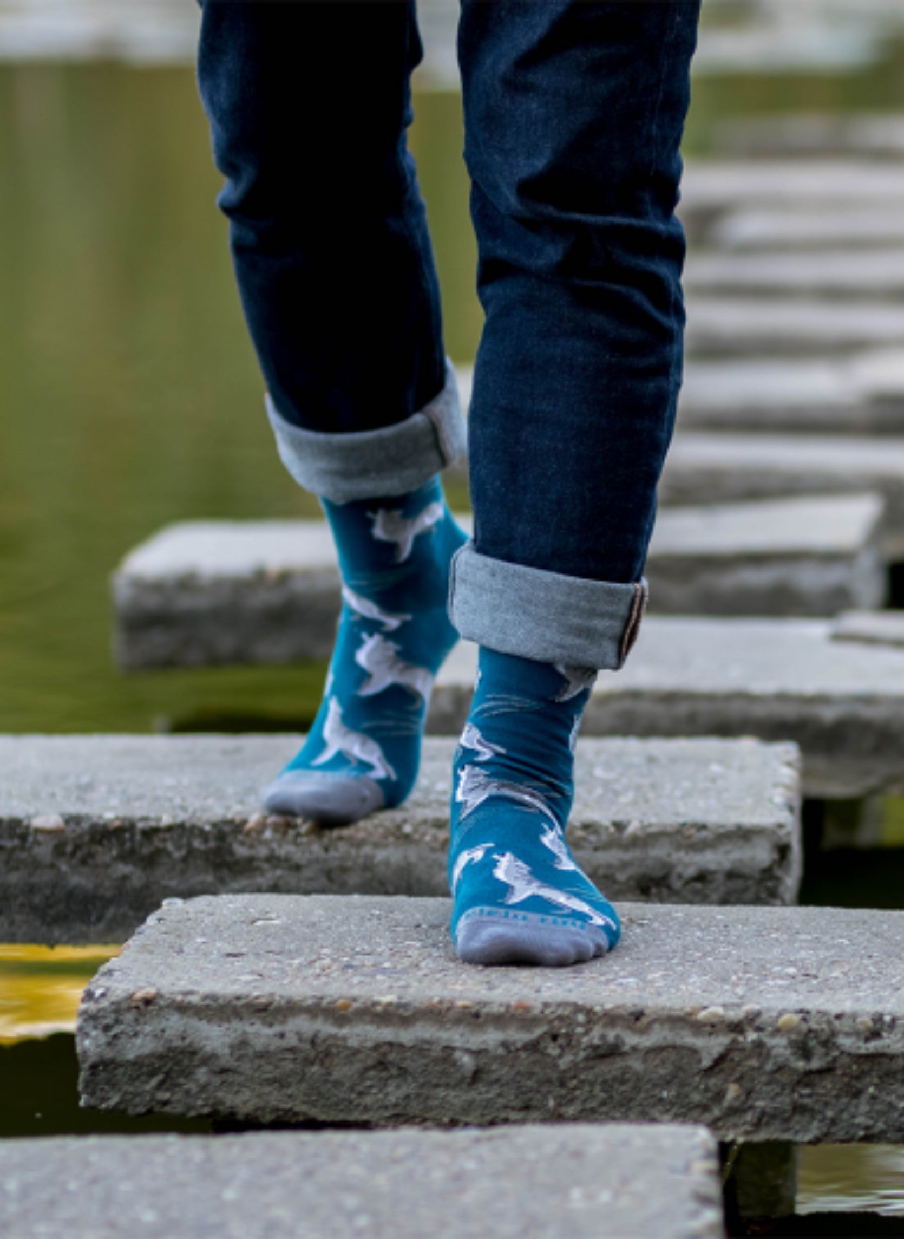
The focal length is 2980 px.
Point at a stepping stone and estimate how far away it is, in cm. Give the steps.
Position in the image: (299, 576)
Edges: (119, 601), (875, 552)
Size in the image = sqrt((875 - 119)**2 + (601 - 552)**2) = 758 px
Real size ~ 77.0 cm
Distance = focal length * real size / size in the image = 2980 * 77.0 / 758 = 302.7 cm
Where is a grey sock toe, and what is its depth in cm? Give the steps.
Position in the image: (526, 944)
Edges: (456, 940), (608, 947)
Size in the image = sqrt((608 - 456)**2 + (947 - 940)**2) = 152 px
Real size ~ 9.7 cm
Distance = focal length * real size / size in the image = 2980 * 9.7 / 152 = 190.2 cm
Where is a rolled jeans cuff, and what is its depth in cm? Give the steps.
Position in the image: (374, 451)
Edges: (287, 466), (466, 434)
Size in the image = sqrt((466 - 287)**2 + (466 - 434)**2) = 182 px
Real size ~ 13.2 cm
Distance = focal length * real size / size in the image = 2980 * 13.2 / 182 = 216.1 cm
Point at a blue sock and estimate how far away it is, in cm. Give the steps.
Position in the image: (378, 659)
Edges: (336, 823), (425, 483)
Size in the image = sqrt((425 - 336)**2 + (823 - 483)**2) = 351 px
Real size ~ 25.9 cm
Distance = focal length * real size / size in the image = 2980 * 25.9 / 351 = 219.9 cm
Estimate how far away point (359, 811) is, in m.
2.160
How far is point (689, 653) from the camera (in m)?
2.669
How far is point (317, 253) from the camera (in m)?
2.069
